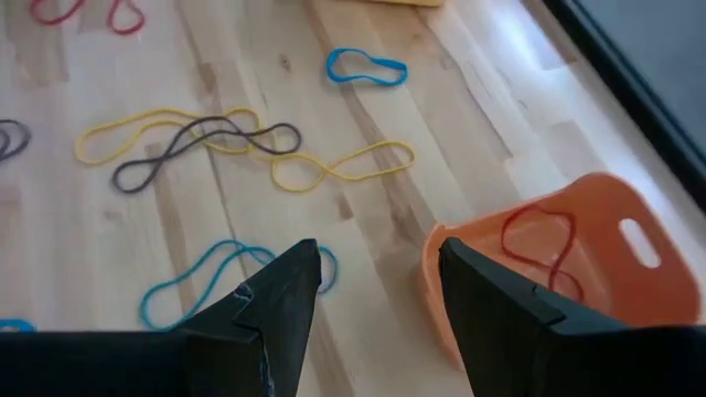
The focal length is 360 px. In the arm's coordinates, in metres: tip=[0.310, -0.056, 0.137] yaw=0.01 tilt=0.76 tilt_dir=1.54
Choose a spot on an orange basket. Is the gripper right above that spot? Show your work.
Orange basket: at (643, 292)
Going straight down, the gripper lands at: (357, 307)
Error right in the image ~ 0.184 m
Error up in the image ~ 0.008 m
Image right, in the arm's axes = (cos(yaw), sin(yaw)) = (cos(0.01), sin(0.01)) = (1.000, 0.010)
Image up, in the arm's axes = (-sin(yaw), cos(yaw)) = (-0.010, 1.000)
Move = error right * image right + error up * image up = 0.184 * (1.000, 0.010) + 0.008 * (-0.010, 1.000) = (0.184, 0.010) m
Target = tip + move = (0.310, -0.056) + (0.184, 0.010) = (0.494, -0.046) m
Distance to move = sqrt(0.184**2 + 0.010**2) = 0.184 m
Lined up (within 0.02 m)? 0.184 >= 0.02, so no
